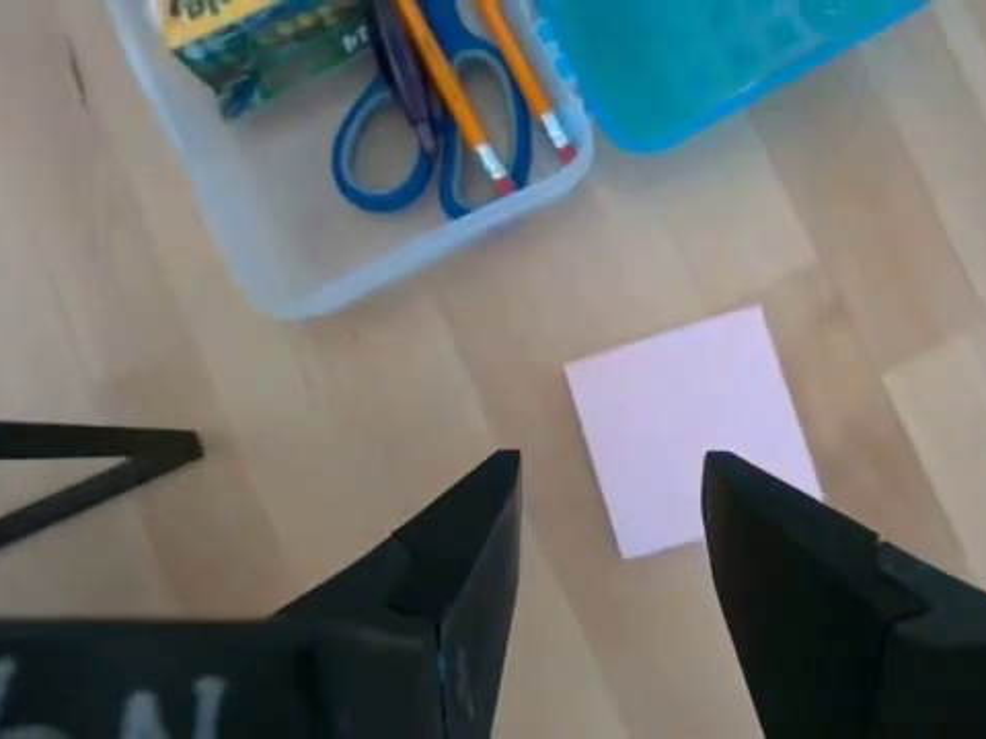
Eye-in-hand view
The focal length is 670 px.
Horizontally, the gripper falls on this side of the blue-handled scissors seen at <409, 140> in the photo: right
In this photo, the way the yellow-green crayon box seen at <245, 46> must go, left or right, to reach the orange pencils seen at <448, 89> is right.
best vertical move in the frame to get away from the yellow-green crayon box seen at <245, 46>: down
